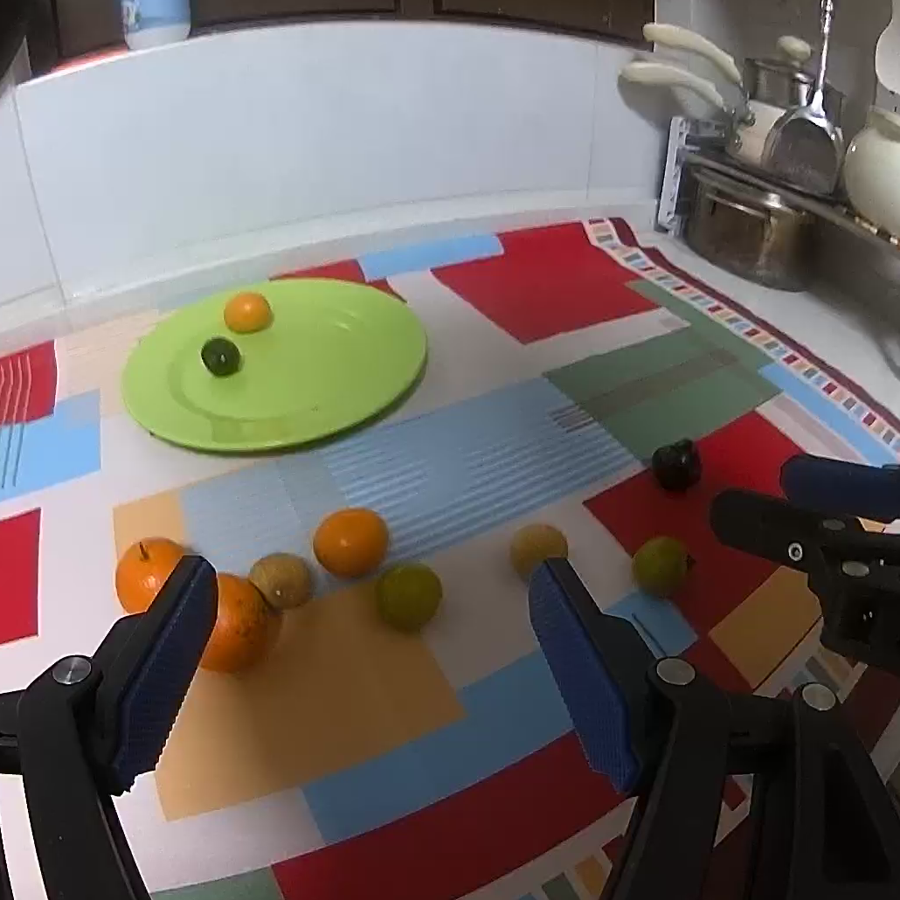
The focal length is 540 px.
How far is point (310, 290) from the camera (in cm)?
45.0
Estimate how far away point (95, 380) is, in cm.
39.0
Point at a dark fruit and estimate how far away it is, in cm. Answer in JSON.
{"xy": [220, 356], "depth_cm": 36.2}
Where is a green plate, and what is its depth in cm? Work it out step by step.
Pixel: (327, 391)
Edge pixels: (120, 385), (428, 346)
Size in the image = √((428 - 120)² + (385 - 346)²) = 310 px
True size ≈ 21.8 cm
Depth = focal length · true size / size in the image = 540 · 21.8 / 310 = 38.0 cm
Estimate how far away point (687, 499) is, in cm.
26.8
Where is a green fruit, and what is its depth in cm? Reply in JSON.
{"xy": [658, 564], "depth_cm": 21.4}
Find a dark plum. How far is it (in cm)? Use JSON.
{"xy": [677, 465], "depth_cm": 26.4}
